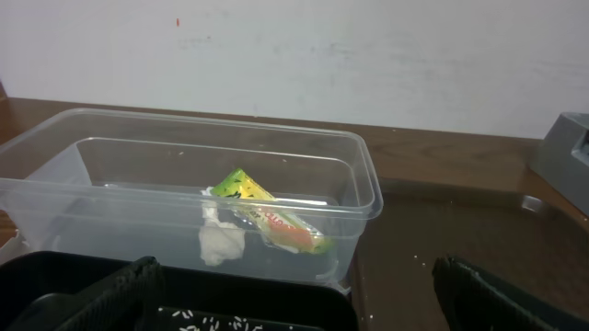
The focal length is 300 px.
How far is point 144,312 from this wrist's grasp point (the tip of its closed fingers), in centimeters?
4.5

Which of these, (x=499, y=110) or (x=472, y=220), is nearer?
(x=472, y=220)

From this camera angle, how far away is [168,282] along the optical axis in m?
0.238

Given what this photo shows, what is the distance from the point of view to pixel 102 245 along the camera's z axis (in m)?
0.253

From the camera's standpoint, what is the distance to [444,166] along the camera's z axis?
1.633ft

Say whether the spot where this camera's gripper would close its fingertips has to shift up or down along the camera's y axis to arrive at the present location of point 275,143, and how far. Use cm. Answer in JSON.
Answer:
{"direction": "up", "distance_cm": 5.8}

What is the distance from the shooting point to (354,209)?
0.711ft

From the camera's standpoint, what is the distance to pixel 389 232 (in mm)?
348

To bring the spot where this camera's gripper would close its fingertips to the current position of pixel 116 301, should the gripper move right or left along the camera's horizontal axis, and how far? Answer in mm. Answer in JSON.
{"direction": "left", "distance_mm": 43}

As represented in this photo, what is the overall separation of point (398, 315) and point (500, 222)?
0.222 metres

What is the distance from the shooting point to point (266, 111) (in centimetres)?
59.5

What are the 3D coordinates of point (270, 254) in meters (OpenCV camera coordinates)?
(-0.023, 0.075, 0.253)

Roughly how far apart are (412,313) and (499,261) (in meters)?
0.137

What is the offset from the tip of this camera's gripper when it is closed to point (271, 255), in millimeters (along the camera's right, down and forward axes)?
(-21, 42, 159)

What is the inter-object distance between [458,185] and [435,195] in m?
0.063

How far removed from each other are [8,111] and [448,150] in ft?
2.618

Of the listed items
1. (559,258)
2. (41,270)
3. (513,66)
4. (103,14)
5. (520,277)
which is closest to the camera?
(41,270)

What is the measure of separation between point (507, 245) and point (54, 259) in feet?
1.496

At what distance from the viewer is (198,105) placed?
585 mm

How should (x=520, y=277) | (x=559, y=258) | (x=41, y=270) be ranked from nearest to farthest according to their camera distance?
1. (x=41, y=270)
2. (x=520, y=277)
3. (x=559, y=258)

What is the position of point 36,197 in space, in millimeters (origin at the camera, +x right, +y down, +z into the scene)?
(-197, 24, 223)

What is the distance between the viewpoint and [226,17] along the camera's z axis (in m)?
0.504

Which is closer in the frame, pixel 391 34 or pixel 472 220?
pixel 472 220

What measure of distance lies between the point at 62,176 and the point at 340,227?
28.9 centimetres

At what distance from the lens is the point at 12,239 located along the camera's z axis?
281 millimetres

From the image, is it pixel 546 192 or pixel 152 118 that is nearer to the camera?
pixel 152 118

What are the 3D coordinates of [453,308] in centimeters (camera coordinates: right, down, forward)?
(4.5, 4.1, 8.6)
